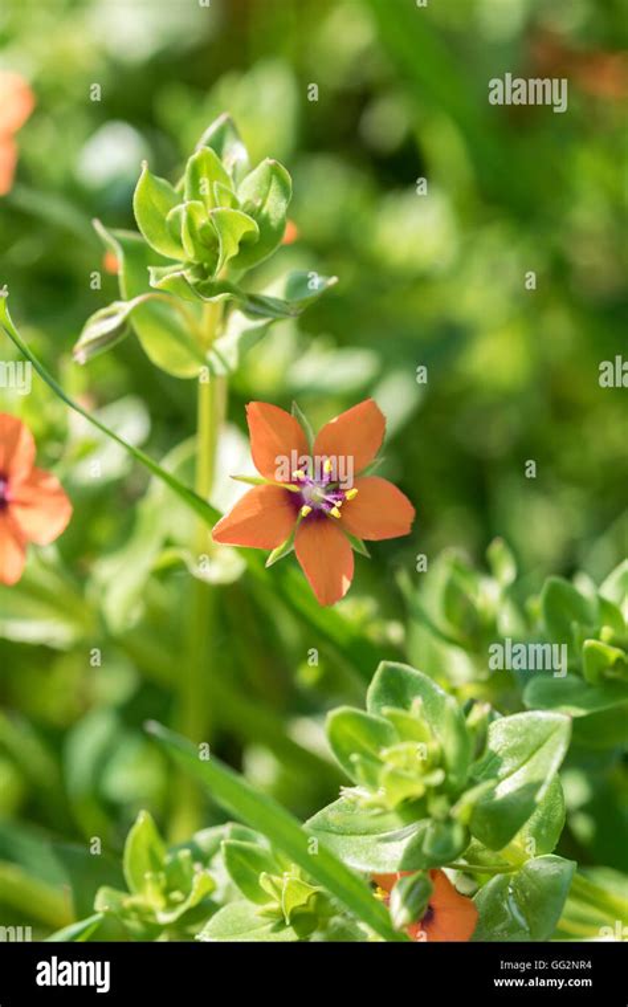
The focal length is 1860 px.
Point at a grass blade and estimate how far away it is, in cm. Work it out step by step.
Position in the image: (280, 830)
Edges: (150, 724), (404, 938)
Apparent size = √((404 - 150)² + (938 - 724)²) = 332 px
Actual size ≈ 1.8 cm
Depth = focal length × actual size / apparent size = 1860 × 1.8 / 332 = 10.1 cm
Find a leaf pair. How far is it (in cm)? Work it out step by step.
Position in the image: (452, 798)
Edges: (309, 822), (566, 750)
Apparent size = √((566 - 309)² + (822 - 750)²) = 267 px
Actual size ≈ 1.5 cm
Depth = focal length × actual size / apparent size = 1860 × 1.5 / 267 = 10.4 cm
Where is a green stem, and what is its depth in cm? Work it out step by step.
Position in the image: (199, 590)
Edges: (187, 836), (211, 304)
Apparent size = √((211 - 187)² + (836 - 304)²) = 533 px
Actual size ≈ 3.8 cm
Depth = focal length × actual size / apparent size = 1860 × 3.8 / 533 = 13.3 cm
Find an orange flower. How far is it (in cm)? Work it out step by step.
Position in the image: (317, 494)
Edges: (293, 418), (330, 603)
Apparent size = √((330 - 293)² + (603 - 418)²) = 189 px
Actual size ≈ 1.1 cm
Depth = focal length × actual size / apparent size = 1860 × 1.1 / 189 = 10.8 cm
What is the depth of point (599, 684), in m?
0.115
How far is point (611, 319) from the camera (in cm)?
17.7
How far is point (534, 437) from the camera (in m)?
0.173
